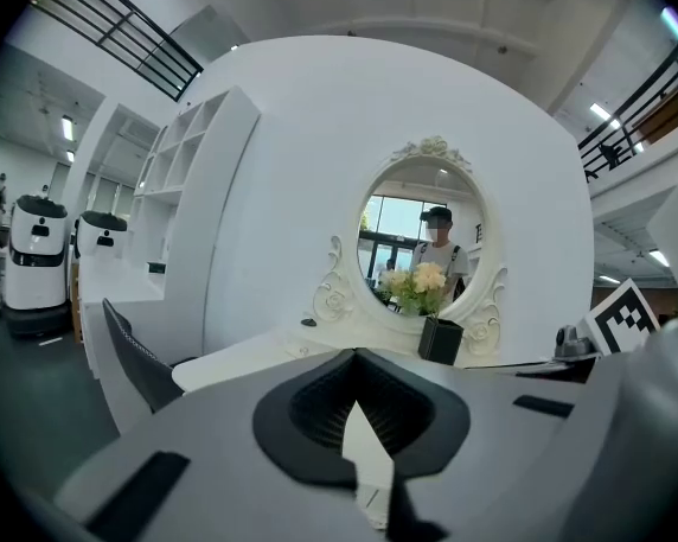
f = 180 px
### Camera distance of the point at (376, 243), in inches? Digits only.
24.6

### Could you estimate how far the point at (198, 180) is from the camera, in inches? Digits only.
26.4

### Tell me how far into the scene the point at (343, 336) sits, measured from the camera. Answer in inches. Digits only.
22.3

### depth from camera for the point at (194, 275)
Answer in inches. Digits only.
30.5

